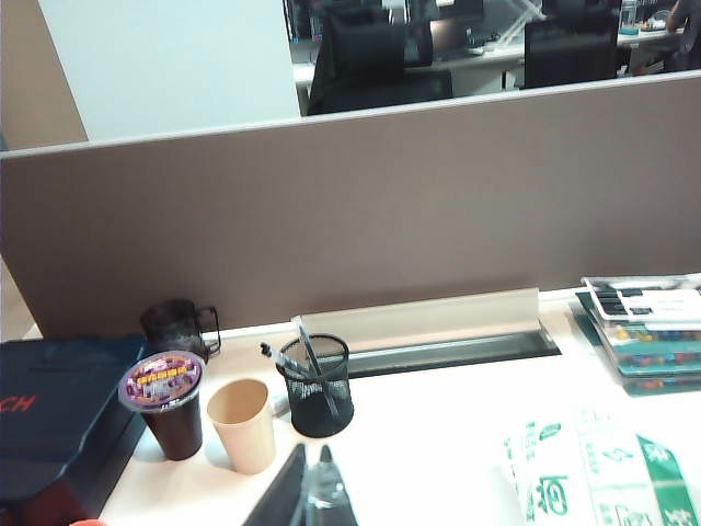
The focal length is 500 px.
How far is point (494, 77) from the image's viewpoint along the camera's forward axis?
3.484m

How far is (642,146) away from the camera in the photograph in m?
0.693

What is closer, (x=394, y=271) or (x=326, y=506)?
(x=326, y=506)

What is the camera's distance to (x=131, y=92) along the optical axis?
72.59 inches

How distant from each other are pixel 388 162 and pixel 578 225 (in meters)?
0.308

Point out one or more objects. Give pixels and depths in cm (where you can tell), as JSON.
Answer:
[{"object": "tan paper cup", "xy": [242, 425], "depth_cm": 53.4}, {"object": "black mesh pen holder", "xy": [317, 382]}, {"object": "purple foil lid", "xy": [167, 403], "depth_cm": 54.8}]

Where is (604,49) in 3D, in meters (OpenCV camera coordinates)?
(1.344, -1.181, 2.751)

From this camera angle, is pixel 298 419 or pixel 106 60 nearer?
pixel 298 419

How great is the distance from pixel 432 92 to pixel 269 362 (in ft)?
4.402

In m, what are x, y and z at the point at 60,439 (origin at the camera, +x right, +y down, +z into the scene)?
(-0.326, 0.191, 0.543)

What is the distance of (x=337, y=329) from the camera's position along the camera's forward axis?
778mm

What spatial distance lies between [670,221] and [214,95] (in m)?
1.776

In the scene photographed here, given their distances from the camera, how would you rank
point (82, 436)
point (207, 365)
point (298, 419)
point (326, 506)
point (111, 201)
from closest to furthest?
point (326, 506) < point (82, 436) < point (298, 419) < point (111, 201) < point (207, 365)

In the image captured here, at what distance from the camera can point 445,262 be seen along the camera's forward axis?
0.769m

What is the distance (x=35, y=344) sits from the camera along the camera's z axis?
716 millimetres

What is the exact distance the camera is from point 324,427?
0.626m

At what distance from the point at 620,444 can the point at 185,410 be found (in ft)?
1.442

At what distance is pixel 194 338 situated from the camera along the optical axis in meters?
0.750
